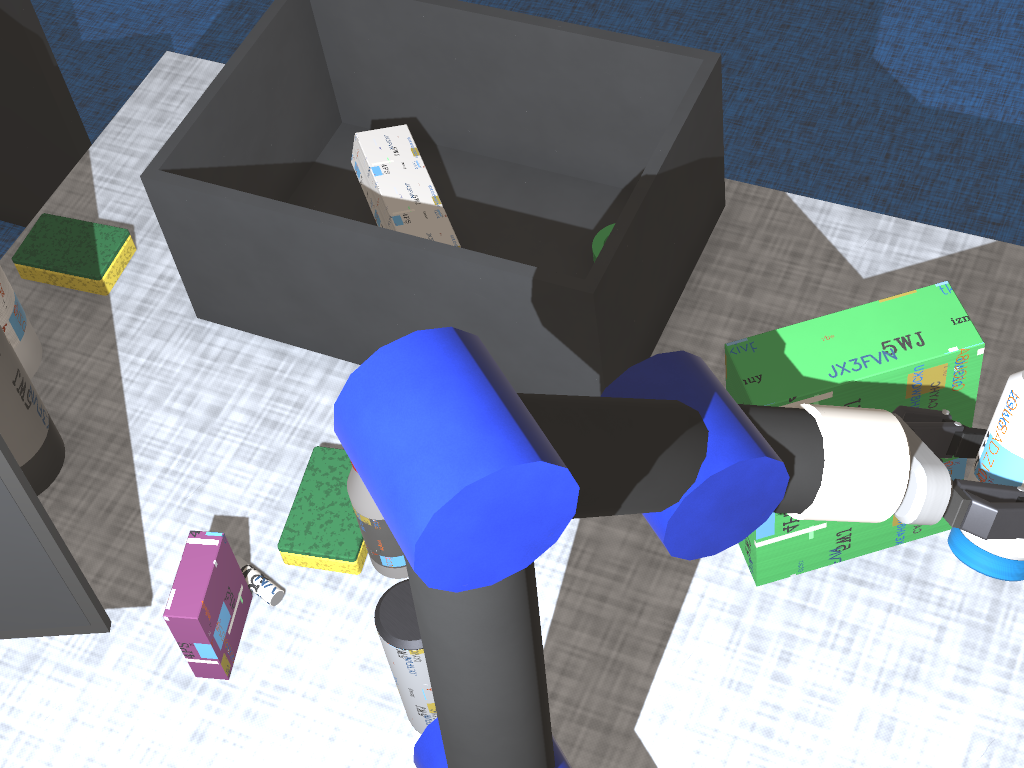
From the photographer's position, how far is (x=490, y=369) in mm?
748

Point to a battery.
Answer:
(260, 583)

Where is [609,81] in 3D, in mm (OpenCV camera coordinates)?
(79, -246, 1391)

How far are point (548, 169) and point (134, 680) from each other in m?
0.573

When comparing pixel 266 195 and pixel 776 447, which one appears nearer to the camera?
pixel 776 447

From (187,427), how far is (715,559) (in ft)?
1.449

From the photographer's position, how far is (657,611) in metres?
1.227

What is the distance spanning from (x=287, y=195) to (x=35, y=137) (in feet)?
3.792

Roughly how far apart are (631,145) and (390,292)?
27.1 centimetres

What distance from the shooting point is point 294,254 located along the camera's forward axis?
1316 mm

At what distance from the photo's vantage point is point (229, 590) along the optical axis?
4.017 ft

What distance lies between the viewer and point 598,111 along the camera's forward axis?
4.673 ft

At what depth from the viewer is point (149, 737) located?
1.213 metres

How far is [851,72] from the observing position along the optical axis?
276.5 centimetres

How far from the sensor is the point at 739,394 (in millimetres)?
1098

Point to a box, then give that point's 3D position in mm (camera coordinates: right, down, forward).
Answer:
[208, 605], at (-210, 153, 1184)

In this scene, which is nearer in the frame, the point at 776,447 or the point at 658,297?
the point at 776,447

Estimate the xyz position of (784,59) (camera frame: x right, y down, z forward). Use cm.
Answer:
(44.6, -53.1, 280.2)

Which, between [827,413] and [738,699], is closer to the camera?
[827,413]
